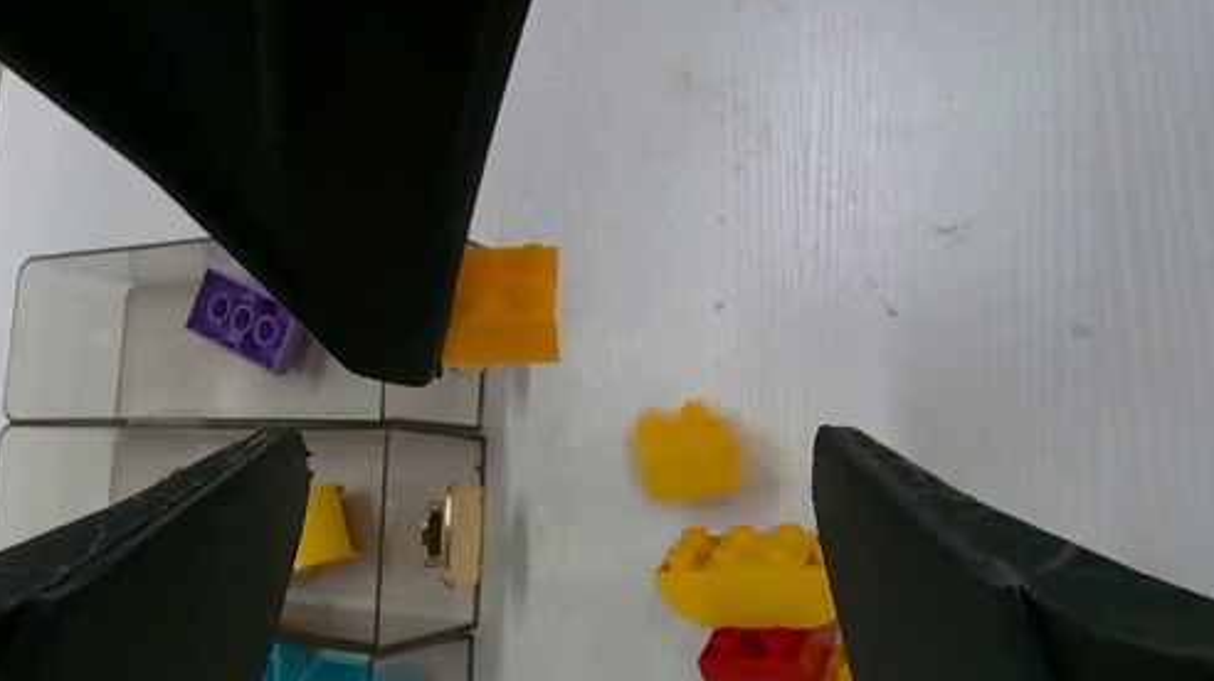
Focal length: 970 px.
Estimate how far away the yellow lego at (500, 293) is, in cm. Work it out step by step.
True size ≈ 1.8 cm
Edge pixels: (500, 247), (500, 363)
Apparent size = 363 − 247 = 116 px
Distance = focal length × true size ÷ apparent size = 970 × 1.8 ÷ 116 = 15.1 cm
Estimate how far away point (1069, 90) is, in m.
0.321
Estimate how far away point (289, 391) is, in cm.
44.7
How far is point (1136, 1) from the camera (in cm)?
31.6
